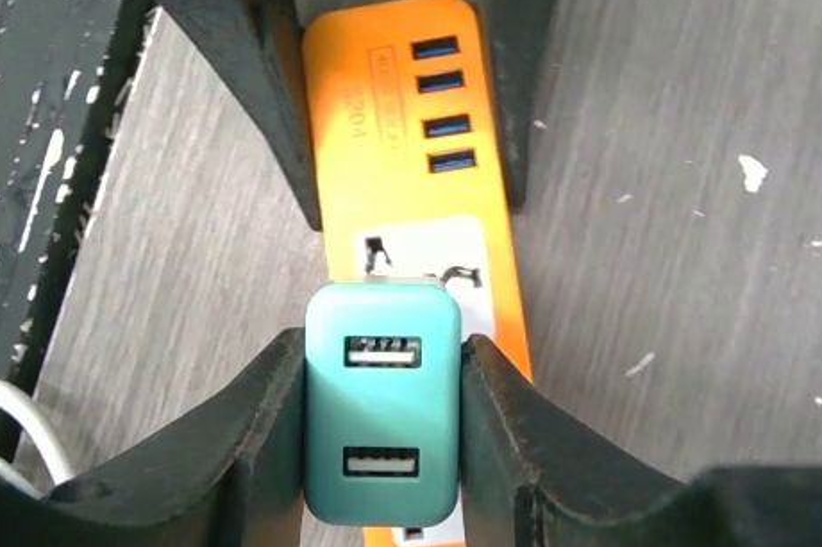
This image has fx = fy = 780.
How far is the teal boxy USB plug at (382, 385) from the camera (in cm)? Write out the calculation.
Physical size ~ 4.0 cm
Edge pixels: (381, 524), (384, 279)
Apparent size = sqrt((384 - 381)**2 + (524 - 279)**2) = 245 px
Distance = focal length * physical size / apparent size = 780 * 4.0 / 245 = 12.7 cm
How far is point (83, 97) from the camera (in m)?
0.248
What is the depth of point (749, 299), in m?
0.221
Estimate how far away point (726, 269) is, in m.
0.222
